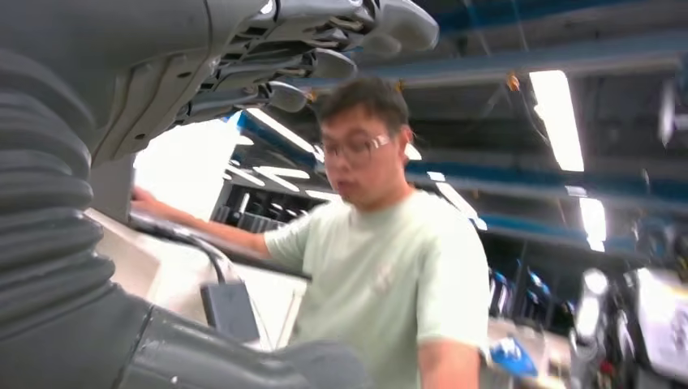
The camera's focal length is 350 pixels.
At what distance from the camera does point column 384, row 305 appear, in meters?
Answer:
0.608
